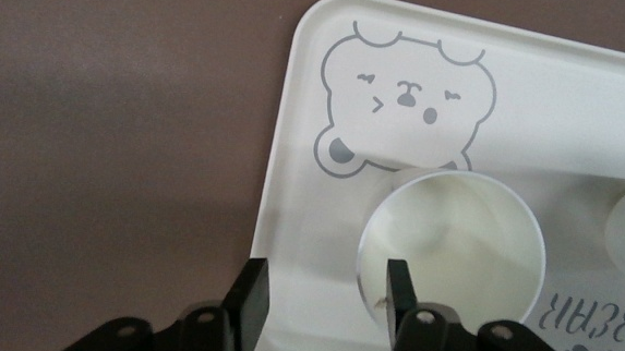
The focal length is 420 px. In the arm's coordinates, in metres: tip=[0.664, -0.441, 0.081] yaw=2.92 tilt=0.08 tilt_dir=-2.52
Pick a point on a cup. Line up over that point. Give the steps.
Cup: pixel (466, 234)
Where the gripper would land: (327, 238)
Error right in the picture ≈ 0.078 m
Error up in the picture ≈ 0.004 m
Picture right, in the arm's axes = (cos(yaw), sin(yaw)) = (cos(2.92), sin(2.92)) = (-0.976, 0.220)
Picture up, in the arm's axes = (-sin(yaw), cos(yaw)) = (-0.220, -0.976)
Move = error right × picture right + error up × picture up = 0.078 × (-0.976, 0.220) + 0.004 × (-0.220, -0.976) = (-0.077, 0.013) m
Target = tip + move = (0.664, -0.441) + (-0.077, 0.013) = (0.587, -0.428) m
Distance to move = √((-0.077)² + 0.013²) = 0.078 m
Lined up before the move (within 0.02 m)? 0.078 ≥ 0.02, so no
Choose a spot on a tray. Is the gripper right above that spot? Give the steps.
Tray: pixel (396, 85)
Where the gripper would land: (327, 238)
Error right in the picture ≈ 0.042 m
Error up in the picture ≈ 0.089 m
Picture right, in the arm's axes = (cos(yaw), sin(yaw)) = (cos(2.92), sin(2.92)) = (-0.976, 0.220)
Picture up, in the arm's axes = (-sin(yaw), cos(yaw)) = (-0.220, -0.976)
Move = error right × picture right + error up × picture up = 0.042 × (-0.976, 0.220) + 0.089 × (-0.220, -0.976) = (-0.061, -0.078) m
Target = tip + move = (0.664, -0.441) + (-0.061, -0.078) = (0.603, -0.519) m
Distance to move = √((-0.061)² + (-0.078)²) = 0.099 m
Lined up (within 0.02 m)? 0.099 ≥ 0.02, so no
